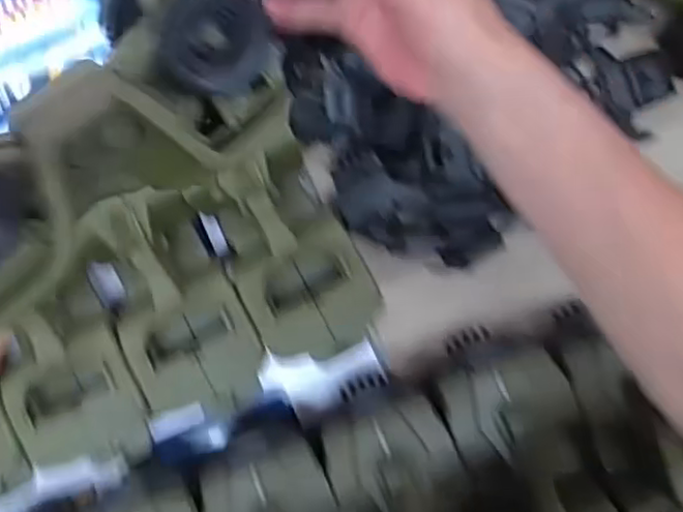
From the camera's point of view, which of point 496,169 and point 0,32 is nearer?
point 496,169

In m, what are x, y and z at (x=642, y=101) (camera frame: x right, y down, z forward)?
(0.213, -0.110, 0.485)

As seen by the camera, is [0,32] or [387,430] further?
[0,32]

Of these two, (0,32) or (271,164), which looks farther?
(0,32)

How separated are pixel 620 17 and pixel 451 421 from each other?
1.020 feet

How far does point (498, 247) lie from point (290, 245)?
0.450ft

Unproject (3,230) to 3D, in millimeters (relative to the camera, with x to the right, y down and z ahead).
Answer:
(-118, -9, 232)

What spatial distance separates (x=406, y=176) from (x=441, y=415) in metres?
0.16

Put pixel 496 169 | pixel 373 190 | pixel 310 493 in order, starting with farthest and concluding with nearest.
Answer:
pixel 373 190
pixel 310 493
pixel 496 169

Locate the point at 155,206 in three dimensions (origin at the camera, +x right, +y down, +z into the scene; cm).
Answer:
(-12.1, -3.3, 43.6)

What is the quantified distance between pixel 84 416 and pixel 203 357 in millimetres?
82

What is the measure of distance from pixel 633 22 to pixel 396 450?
13.47 inches

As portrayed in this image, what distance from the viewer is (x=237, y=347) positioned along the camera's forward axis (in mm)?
422

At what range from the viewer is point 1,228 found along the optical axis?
0.759 feet

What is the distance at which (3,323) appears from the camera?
0.804 ft

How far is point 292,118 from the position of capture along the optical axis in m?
0.48

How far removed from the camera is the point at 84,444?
16.77 inches

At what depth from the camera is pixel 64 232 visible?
24.5 cm

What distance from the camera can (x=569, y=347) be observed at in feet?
1.47

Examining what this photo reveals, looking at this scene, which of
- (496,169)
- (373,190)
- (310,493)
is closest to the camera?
(496,169)

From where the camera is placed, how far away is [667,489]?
0.44m

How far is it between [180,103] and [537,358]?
28.0 centimetres

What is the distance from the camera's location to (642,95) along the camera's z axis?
0.48 metres
